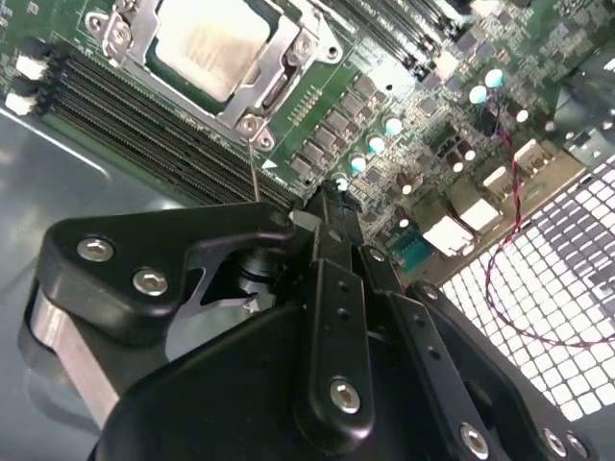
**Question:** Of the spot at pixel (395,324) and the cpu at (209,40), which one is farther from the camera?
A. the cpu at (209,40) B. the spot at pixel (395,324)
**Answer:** A

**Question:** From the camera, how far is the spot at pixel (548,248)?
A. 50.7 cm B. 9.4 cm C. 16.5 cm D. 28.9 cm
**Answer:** C

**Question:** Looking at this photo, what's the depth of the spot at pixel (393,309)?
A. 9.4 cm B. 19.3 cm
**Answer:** A

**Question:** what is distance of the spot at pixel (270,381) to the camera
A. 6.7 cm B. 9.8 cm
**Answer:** A

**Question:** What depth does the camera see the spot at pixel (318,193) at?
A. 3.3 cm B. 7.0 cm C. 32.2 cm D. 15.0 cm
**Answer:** D

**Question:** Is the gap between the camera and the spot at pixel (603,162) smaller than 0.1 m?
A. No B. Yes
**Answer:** A

